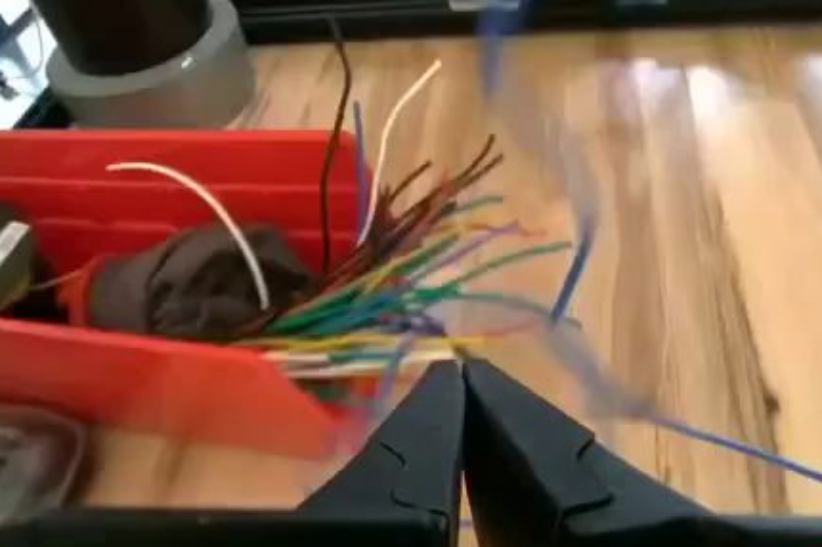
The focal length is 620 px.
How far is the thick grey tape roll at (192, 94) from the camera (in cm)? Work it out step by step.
Physical size ≈ 12.7 cm
Edge pixels: (71, 111), (248, 49)
Apparent size = √((248 - 71)² + (111 - 49)²) = 188 px
Distance = focal length · physical size / apparent size = 620 · 12.7 / 188 = 41.9 cm
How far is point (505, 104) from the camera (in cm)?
40.6
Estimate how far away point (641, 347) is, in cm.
27.7
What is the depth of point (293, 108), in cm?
43.8
